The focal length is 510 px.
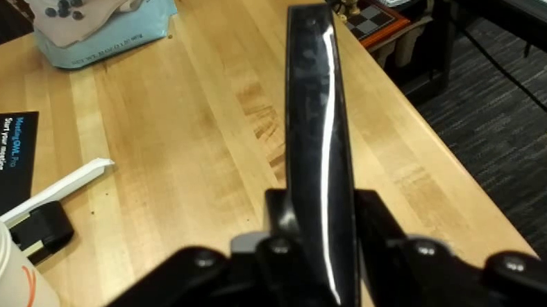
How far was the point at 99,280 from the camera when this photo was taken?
0.386m

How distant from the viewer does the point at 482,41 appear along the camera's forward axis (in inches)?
75.07

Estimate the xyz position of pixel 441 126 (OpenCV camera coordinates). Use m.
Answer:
(0.539, -0.087, 1.701)

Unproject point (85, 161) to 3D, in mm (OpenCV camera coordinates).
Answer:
(-179, 7, 471)

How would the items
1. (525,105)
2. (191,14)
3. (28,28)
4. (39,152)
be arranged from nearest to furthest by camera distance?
(39,152) → (191,14) → (28,28) → (525,105)

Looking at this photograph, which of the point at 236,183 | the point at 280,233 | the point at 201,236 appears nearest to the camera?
the point at 280,233

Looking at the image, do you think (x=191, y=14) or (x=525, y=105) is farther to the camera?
(x=525, y=105)

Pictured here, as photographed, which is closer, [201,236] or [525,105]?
[201,236]

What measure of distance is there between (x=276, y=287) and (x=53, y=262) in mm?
358

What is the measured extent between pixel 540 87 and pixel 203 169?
159.7 cm

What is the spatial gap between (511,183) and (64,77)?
1.342m

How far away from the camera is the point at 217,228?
0.397 metres

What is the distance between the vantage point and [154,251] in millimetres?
394

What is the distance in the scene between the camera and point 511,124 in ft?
5.456

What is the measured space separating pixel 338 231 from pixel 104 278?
0.289 metres

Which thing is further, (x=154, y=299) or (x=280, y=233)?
(x=280, y=233)

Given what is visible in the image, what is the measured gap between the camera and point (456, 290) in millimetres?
104

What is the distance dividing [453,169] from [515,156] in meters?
1.322

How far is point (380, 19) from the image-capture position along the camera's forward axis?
1356 millimetres

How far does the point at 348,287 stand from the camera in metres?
0.144

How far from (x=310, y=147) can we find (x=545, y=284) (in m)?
0.074

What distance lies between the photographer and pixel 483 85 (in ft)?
5.857

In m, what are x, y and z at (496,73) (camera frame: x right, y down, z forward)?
(0.755, -0.273, 1.810)
